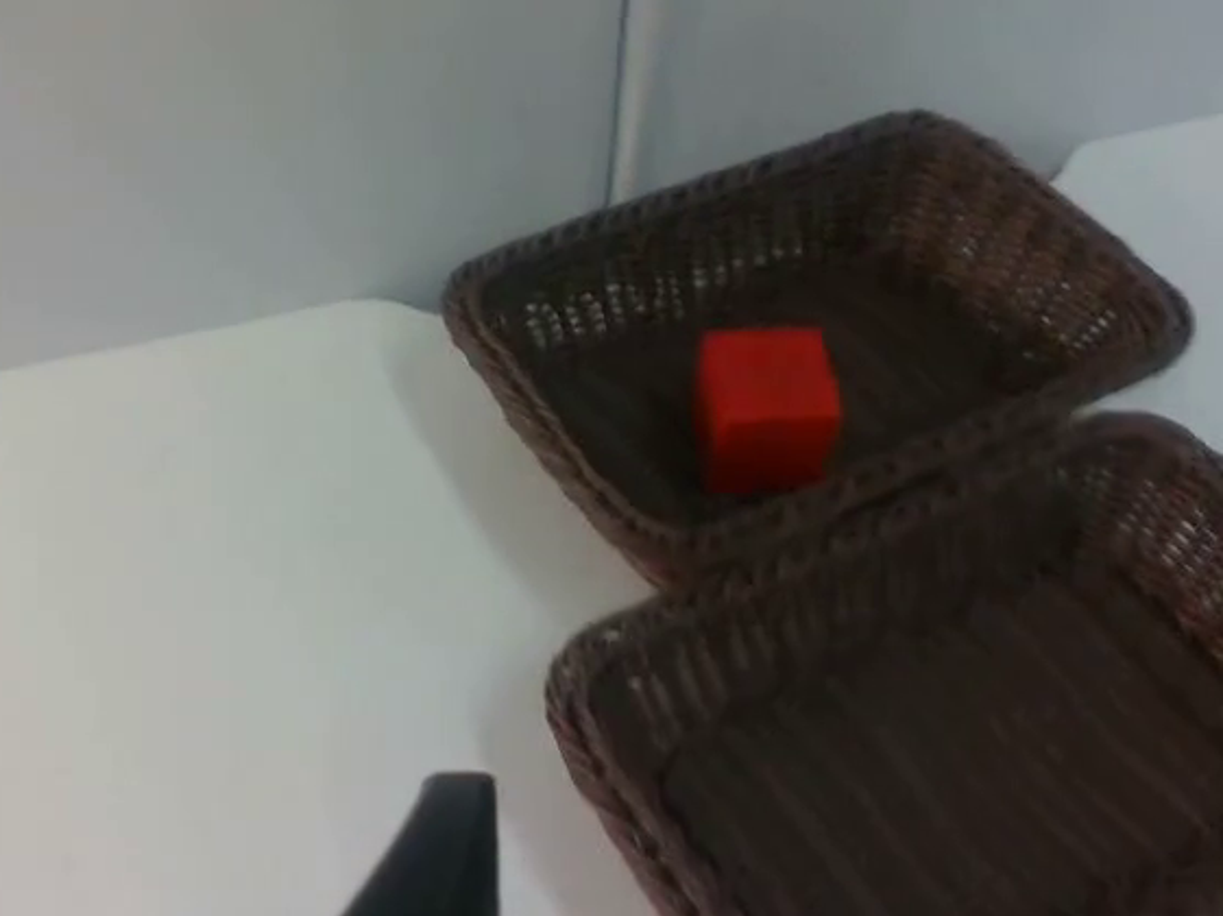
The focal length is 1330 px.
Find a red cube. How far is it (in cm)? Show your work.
Pixel: (766, 404)
Edge pixels: (696, 413), (840, 408)
Size in pixels = √((840 − 696)² + (413 − 408)²) = 144 px
Actual size ≈ 5.8 cm
Distance from the camera = focal length × actual size ÷ size in pixels = 1330 × 5.8 ÷ 144 = 53.6 cm
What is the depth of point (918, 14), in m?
0.656
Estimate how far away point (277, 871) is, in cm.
48.4
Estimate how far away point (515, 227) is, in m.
0.673
